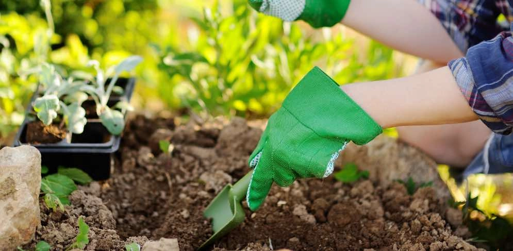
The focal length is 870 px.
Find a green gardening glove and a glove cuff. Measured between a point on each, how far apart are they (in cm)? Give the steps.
Green gardening glove: at (307, 135), depth ≈ 118.7 cm
Glove cuff: at (329, 110), depth ≈ 119.0 cm
Offset in the image plane ≈ 4.6 cm
Depth offset = 119.0 - 118.7 = 0.3 cm
Distance = sqrt(offset in the image plane^2 + depth offset^2) = sqrt(4.6^2 + 0.3^2) = 4.6 cm
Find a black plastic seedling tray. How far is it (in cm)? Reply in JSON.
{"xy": [84, 144], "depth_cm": 135.8}
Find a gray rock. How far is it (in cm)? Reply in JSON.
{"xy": [394, 163], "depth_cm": 150.1}
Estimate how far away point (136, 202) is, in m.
1.41
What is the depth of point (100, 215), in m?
1.31
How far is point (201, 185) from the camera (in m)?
1.46
